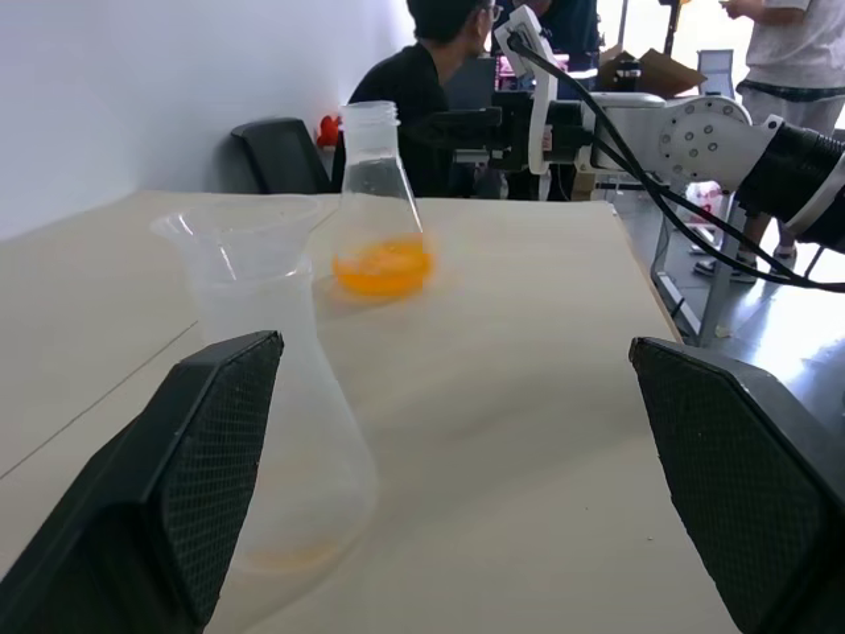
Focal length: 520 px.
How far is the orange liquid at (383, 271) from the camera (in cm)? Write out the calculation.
Physical size ≈ 8.1 cm
Edge pixels: (342, 285), (432, 256)
Size in pixels = √((432 - 342)² + (285 - 256)²) = 95 px
Distance = focal length · physical size / size in pixels = 520 · 8.1 / 95 = 44.3 cm
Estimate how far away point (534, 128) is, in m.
0.356
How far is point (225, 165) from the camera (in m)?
0.954
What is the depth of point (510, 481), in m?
0.264
